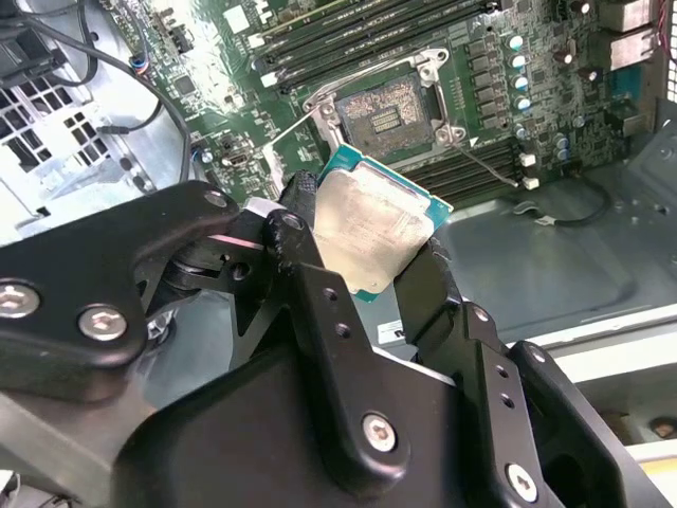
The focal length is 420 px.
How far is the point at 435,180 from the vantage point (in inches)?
12.67

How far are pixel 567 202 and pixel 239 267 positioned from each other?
0.274 m

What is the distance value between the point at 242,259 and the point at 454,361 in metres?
0.058

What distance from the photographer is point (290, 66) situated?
27.4 cm

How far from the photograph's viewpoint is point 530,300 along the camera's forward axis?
24.8 cm

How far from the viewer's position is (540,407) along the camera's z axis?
101 millimetres

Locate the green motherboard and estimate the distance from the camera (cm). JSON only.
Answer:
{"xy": [550, 95], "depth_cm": 28.5}

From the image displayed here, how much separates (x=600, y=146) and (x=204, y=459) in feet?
1.130

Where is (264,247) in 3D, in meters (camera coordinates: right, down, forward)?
(-0.018, -0.001, 0.108)

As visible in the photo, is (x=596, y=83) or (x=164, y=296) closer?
(x=164, y=296)

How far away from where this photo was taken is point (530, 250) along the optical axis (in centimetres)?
28.2

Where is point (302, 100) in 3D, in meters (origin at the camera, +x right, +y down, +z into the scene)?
(-0.024, -0.106, 0.291)

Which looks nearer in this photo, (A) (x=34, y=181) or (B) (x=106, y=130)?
(A) (x=34, y=181)

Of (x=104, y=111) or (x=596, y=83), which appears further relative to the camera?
(x=104, y=111)

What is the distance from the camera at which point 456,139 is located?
0.994ft

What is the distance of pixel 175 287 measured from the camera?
0.321ft

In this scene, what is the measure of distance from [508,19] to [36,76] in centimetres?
27.7

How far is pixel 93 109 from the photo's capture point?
30.9 centimetres

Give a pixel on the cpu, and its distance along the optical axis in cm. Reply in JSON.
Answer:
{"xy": [365, 206], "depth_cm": 13.8}
